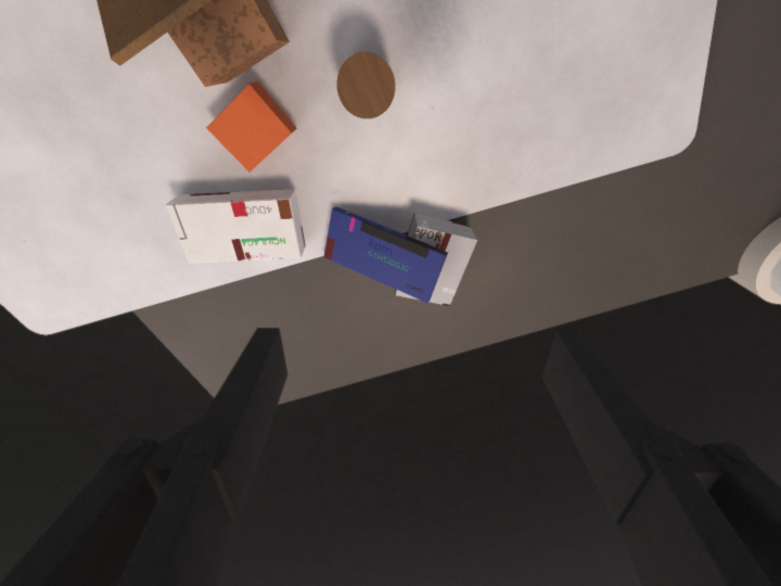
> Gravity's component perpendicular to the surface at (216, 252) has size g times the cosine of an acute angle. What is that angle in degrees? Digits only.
0
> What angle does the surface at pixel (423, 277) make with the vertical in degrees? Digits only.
66
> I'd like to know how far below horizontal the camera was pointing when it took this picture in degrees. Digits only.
57
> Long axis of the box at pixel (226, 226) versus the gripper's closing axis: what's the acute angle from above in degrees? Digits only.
3
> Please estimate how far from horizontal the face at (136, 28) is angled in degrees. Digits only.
43
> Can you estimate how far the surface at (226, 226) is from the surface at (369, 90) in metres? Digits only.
0.142
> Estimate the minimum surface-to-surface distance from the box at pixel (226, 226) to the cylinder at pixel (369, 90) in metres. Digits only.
0.075
